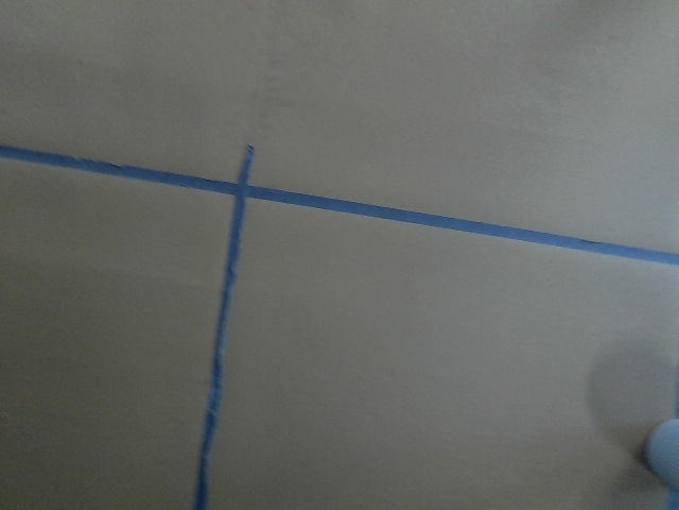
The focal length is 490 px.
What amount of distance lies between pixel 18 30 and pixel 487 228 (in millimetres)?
423

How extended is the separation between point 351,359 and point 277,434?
8.5cm

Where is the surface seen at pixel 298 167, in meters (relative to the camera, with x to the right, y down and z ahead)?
(-0.035, -0.076, 0.414)

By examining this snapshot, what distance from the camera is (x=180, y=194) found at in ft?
1.33

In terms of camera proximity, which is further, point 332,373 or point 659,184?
point 659,184

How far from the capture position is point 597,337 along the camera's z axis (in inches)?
16.85

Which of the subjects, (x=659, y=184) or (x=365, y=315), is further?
(x=659, y=184)

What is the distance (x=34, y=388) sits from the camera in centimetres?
39.0

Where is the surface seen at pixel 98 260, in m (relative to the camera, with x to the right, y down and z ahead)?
(-0.195, 0.002, 0.398)

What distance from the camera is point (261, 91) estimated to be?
1.361ft

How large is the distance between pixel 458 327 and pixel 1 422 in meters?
0.38

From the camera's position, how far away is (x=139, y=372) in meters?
0.40

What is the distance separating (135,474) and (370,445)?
0.624 ft

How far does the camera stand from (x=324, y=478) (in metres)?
0.40

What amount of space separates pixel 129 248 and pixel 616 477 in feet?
1.49

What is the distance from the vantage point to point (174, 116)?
408mm

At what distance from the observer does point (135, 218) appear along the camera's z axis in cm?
40.2

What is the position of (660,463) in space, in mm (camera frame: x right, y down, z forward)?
(268, 172, 410)

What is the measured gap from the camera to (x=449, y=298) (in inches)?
16.51

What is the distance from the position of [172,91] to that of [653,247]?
43.6cm
